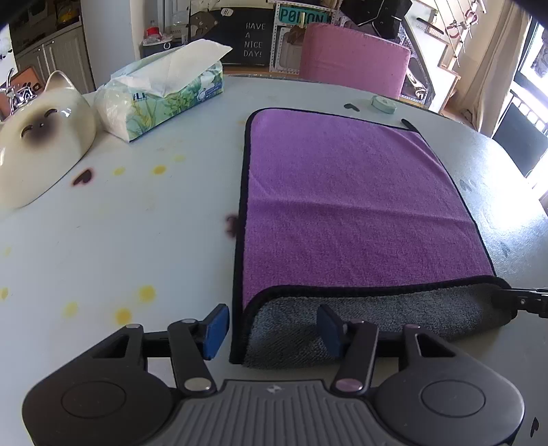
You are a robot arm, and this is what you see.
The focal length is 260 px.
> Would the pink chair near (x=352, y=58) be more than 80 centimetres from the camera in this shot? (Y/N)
Y
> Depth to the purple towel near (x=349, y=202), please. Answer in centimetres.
23.7
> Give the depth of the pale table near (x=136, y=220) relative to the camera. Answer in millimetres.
206
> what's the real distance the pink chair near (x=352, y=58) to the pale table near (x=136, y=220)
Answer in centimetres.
171.2
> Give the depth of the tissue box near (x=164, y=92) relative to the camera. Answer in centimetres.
24.4
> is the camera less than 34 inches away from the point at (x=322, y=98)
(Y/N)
Y
